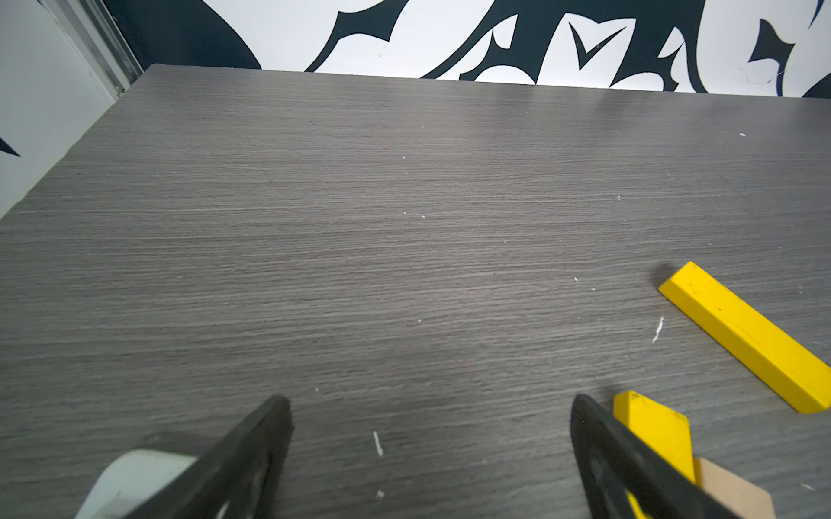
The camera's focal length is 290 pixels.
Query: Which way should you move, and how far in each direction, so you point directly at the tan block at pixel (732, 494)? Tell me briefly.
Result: About 13.3 centimetres right and 5.7 centimetres down.
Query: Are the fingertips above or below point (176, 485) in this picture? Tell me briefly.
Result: The fingertips appear above point (176, 485) in the picture.
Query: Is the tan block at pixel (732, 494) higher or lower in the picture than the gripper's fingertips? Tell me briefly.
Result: In the picture, the tan block at pixel (732, 494) appears lower than the gripper's fingertips.
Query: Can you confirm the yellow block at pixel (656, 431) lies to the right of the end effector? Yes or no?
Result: yes
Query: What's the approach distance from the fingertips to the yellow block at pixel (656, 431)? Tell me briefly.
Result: Something like 2.2 centimetres.
